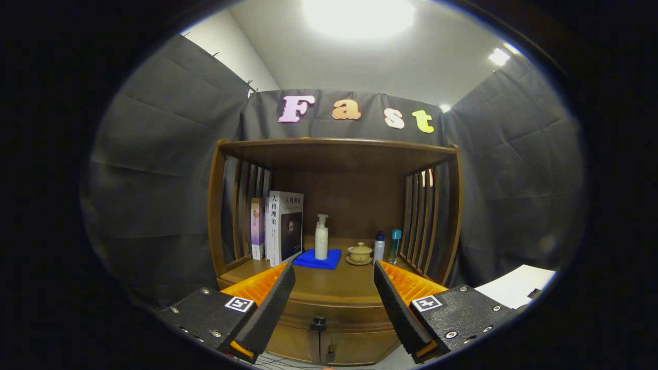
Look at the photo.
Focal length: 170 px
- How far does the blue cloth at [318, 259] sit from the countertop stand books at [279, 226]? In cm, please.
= 18
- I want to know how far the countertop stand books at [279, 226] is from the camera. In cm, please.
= 45
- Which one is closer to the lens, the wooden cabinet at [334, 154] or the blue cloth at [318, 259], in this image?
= wooden cabinet
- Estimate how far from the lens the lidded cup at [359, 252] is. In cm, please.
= 48
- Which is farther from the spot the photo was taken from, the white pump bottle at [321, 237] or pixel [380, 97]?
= pixel [380, 97]
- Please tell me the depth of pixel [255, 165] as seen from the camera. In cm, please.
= 53
